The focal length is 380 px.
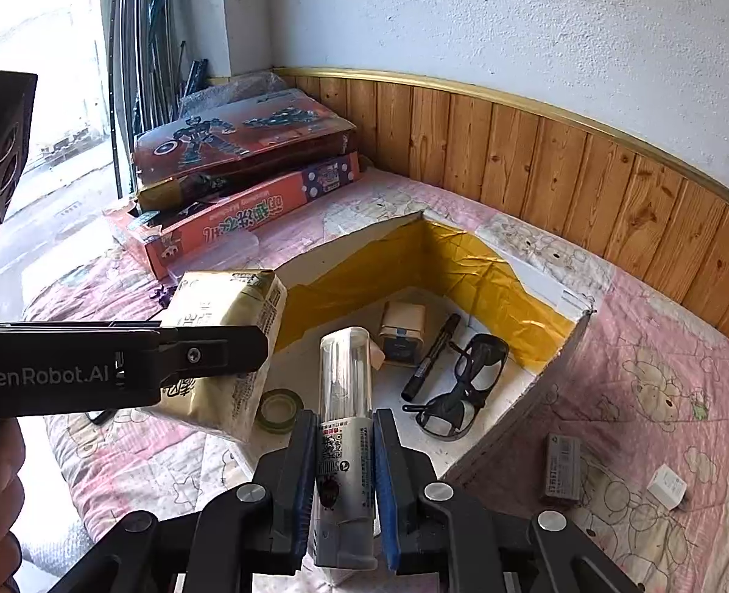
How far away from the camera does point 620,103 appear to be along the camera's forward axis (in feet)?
1.442

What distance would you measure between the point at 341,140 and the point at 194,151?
0.986ft

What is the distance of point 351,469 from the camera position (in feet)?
0.328

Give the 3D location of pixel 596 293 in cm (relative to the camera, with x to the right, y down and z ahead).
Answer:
(36.6, -1.1, 50.8)

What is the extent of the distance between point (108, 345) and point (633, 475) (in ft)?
1.455

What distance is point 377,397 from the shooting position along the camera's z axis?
369 mm

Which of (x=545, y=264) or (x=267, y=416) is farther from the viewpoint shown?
(x=545, y=264)

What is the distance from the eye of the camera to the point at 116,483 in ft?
0.855

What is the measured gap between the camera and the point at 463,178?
0.714 metres

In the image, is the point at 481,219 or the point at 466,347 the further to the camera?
the point at 481,219

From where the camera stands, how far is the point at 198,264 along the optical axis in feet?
1.726

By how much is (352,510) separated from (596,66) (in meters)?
0.671

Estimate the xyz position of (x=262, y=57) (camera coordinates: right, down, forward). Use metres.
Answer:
(-0.266, -0.661, 0.848)

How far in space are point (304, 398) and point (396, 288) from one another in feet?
0.591

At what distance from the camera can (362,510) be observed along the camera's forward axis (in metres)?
0.093

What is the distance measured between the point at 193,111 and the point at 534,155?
2.641ft

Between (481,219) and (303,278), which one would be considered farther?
(481,219)

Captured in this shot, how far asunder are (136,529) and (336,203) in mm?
678

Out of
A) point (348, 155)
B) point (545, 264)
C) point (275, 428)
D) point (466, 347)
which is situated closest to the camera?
point (275, 428)

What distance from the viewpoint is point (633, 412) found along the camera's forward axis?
346 mm

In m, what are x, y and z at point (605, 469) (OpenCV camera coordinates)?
(0.251, 0.170, 0.295)

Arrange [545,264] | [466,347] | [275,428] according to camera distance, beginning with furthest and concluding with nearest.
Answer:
1. [545,264]
2. [466,347]
3. [275,428]

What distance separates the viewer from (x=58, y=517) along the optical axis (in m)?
0.224
